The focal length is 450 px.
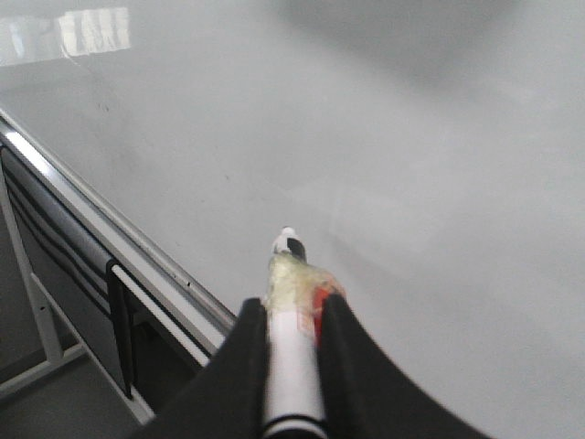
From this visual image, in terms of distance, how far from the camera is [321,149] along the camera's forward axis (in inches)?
9.68

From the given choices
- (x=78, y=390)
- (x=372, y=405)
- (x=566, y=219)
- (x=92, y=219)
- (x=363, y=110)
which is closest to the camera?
(x=372, y=405)

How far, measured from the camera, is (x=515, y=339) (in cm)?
20.2

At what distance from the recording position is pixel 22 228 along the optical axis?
0.88 meters

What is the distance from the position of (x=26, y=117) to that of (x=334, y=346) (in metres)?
0.66

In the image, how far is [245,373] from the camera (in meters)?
0.08

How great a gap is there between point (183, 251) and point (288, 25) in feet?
0.80

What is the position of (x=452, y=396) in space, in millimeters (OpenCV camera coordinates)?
(83, 99, 240)

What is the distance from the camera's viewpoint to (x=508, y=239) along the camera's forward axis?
0.19 meters

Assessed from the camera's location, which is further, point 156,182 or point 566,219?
point 156,182

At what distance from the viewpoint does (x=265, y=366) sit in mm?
90

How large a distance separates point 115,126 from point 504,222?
356 mm

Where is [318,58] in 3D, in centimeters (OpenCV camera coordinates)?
(1.1, -7.6, 22.7)

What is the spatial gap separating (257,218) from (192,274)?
0.14m

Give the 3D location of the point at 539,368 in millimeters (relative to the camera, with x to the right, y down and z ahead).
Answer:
(107, 69, 199)

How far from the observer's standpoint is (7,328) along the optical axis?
1090 millimetres

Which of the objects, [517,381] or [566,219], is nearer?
[566,219]

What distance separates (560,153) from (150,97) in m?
0.29

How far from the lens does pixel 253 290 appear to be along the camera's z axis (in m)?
0.34

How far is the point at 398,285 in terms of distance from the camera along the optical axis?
0.785ft

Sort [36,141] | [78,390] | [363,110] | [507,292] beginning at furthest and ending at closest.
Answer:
[78,390]
[36,141]
[363,110]
[507,292]

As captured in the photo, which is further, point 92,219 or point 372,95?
point 92,219

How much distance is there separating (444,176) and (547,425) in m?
0.12
